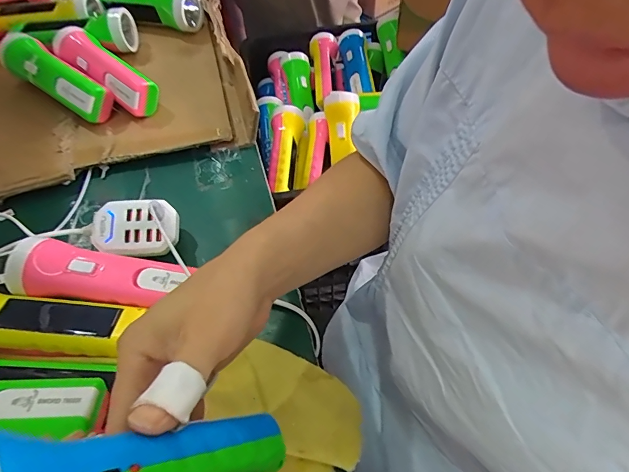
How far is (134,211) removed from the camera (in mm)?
381

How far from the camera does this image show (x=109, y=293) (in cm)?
33.4

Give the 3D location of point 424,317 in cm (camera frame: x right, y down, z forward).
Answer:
(7.2, 5.3, 26.6)

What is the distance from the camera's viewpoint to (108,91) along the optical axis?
467 mm

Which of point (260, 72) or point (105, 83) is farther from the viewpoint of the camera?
point (260, 72)

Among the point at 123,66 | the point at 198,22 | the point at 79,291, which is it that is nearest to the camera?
the point at 79,291

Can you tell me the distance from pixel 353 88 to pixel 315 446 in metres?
0.57

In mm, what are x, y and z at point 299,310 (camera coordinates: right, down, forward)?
(-13, 65, 357)

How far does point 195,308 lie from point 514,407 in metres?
0.17

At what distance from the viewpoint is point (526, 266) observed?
177 millimetres

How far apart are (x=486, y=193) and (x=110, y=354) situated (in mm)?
285

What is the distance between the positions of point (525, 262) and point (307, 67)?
2.108 ft

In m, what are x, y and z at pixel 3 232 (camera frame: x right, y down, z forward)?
(-0.319, -0.004, 0.419)

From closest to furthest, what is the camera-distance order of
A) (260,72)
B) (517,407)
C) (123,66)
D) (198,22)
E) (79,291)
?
(517,407) → (79,291) → (123,66) → (198,22) → (260,72)

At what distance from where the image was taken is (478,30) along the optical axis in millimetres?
227

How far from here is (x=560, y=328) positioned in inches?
6.75

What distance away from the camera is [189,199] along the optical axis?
1.430 feet

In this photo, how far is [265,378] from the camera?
12.53 inches

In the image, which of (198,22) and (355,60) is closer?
(198,22)

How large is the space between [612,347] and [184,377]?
0.17 metres

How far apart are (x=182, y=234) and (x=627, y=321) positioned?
1.148ft

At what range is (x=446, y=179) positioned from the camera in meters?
0.25

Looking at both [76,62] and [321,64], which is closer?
[76,62]
